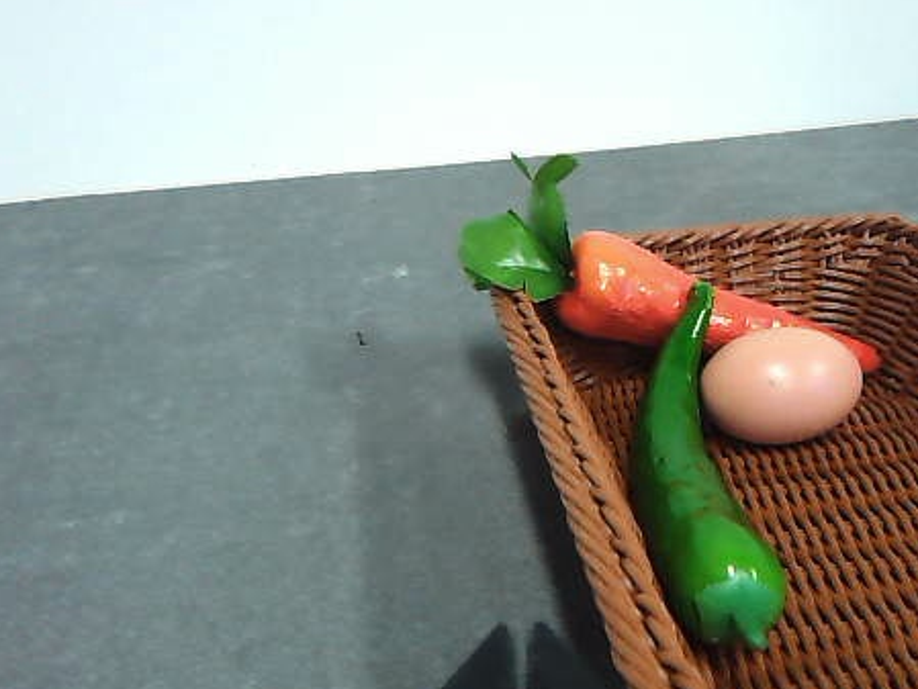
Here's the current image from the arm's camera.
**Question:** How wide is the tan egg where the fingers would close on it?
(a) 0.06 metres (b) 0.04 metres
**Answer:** a

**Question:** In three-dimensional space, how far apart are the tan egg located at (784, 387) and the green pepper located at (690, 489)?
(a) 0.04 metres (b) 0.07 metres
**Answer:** b

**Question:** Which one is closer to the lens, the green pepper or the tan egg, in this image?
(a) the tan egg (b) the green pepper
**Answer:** b

